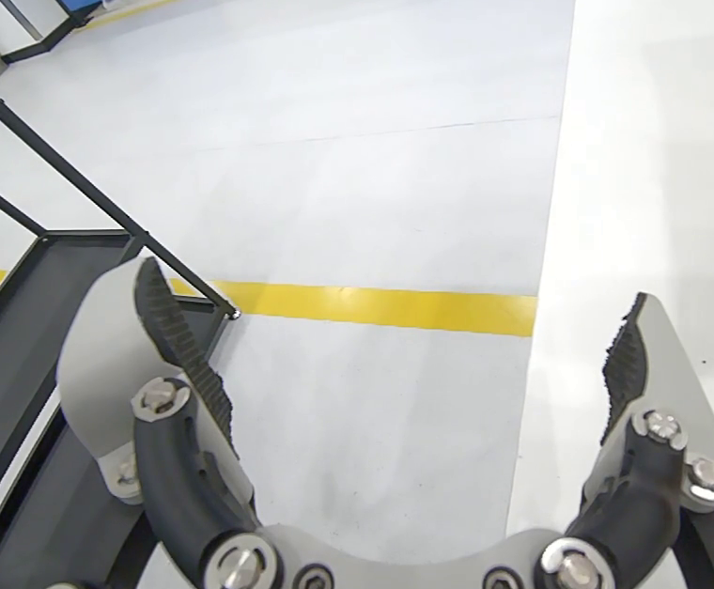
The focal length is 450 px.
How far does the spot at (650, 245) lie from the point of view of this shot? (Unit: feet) 0.8
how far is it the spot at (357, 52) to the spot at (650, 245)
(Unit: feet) 5.8
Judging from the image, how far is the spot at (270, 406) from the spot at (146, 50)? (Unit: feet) 8.1
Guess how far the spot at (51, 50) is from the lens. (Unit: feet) 10.9
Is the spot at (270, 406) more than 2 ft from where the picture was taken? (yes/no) yes
